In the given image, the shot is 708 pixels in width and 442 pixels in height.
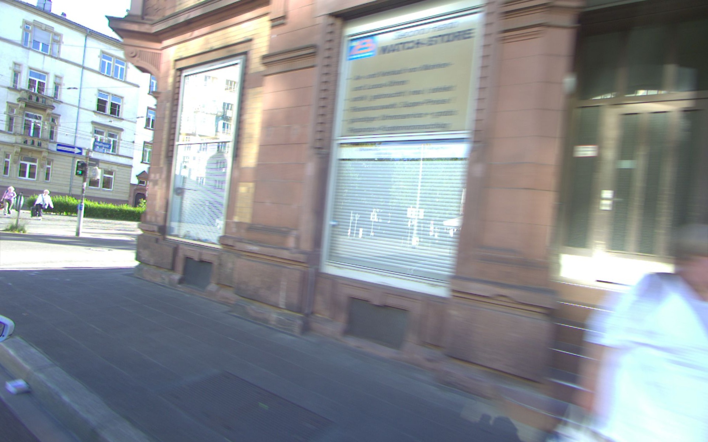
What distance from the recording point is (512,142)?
336 centimetres

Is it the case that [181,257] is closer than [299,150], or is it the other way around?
[299,150]

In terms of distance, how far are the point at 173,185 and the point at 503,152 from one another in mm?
5759

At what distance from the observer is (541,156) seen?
10.6 ft

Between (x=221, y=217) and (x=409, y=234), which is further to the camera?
(x=221, y=217)

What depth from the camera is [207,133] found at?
21.0 ft

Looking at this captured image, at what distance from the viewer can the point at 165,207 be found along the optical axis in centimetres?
687

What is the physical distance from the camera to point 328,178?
15.3 ft

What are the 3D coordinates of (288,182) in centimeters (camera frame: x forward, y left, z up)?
(476, 88, 60)

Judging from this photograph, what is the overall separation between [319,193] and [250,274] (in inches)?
57.5

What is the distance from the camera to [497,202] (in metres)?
3.40

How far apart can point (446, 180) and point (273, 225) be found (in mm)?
2330

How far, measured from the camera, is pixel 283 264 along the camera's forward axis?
4.71 m

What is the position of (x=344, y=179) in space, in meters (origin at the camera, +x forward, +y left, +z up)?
(4.68, 0.14, 0.63)

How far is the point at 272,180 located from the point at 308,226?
0.89 metres

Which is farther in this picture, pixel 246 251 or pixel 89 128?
pixel 89 128

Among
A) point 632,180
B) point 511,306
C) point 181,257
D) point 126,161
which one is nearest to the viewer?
point 511,306

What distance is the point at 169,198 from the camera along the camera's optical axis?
22.6 ft

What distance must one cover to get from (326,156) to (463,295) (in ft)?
7.79

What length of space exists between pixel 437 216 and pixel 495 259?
2.81 feet

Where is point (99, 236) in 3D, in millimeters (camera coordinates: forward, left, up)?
(16091, 11324, -245)

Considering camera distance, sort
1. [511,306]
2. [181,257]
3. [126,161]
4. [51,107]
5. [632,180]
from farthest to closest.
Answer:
[126,161], [51,107], [181,257], [632,180], [511,306]

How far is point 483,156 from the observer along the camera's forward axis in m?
3.44
